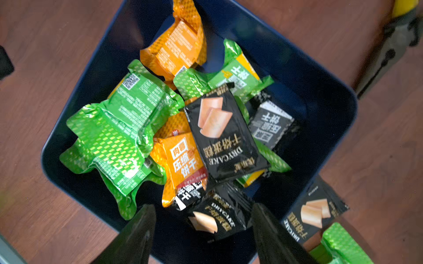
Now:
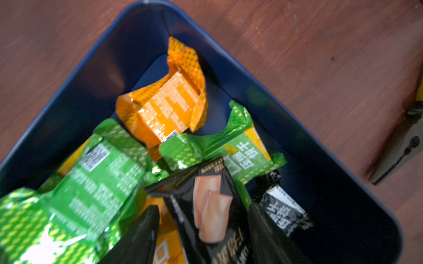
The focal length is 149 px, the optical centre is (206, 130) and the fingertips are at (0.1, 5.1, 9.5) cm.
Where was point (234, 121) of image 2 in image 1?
[228, 56]
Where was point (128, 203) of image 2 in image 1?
[156, 114]
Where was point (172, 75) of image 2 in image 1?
[177, 24]
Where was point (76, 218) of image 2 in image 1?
[124, 118]
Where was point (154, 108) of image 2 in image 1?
[167, 51]
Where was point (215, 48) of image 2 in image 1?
out of view
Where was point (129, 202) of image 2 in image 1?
[156, 113]
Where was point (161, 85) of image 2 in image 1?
[170, 33]
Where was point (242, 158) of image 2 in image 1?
[236, 80]
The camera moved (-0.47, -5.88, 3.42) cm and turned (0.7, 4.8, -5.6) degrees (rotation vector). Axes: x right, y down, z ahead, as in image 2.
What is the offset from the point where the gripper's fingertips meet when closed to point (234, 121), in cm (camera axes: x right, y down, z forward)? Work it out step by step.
Same point in image 1: (228, 56)
Lens distortion: small, but non-square pixels can throw off triangulation
Depth by eye: about 11.1 cm
Right of the camera = (x - centre x) * depth / focal length = (234 - 206) * 11.1 / 149 = 2.1 cm
Down from the camera = (y - centre y) * depth / focal length = (121 - 130) * 11.1 / 149 = -0.7 cm
From the fingertips = (right, down, depth) - fingertips = (2.1, -0.7, 11.1) - (0.1, 5.1, 9.5) = (2.0, -5.8, 1.6) cm
Between the fingers? no
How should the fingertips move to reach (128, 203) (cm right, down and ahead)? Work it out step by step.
Same point in image 1: (156, 114)
Lens distortion: small
Without the rotation = (156, 114) rotated by (-0.7, -4.8, 5.6) degrees = (144, 110)
Parallax in y = 110 - 203 = -93 px
Pixels from centre = 110 - 130 = -20 px
Depth = (focal length * move down - pixels from centre * move ahead) / parallax = (149 * (-5.88) - (-20) * 3.42) / (-93) = (-876.12 - (-68.4)) / (-93) = -807.72 / (-93) = 8.7 cm
Right of the camera: about -4.5 cm
Down from the camera: about 4.0 cm
From the fingertips = (right, down, depth) - fingertips = (-4.5, 4.0, 8.7) - (0.1, 5.1, 9.5) = (-4.6, -1.1, -0.8) cm
Between the fingers? maybe
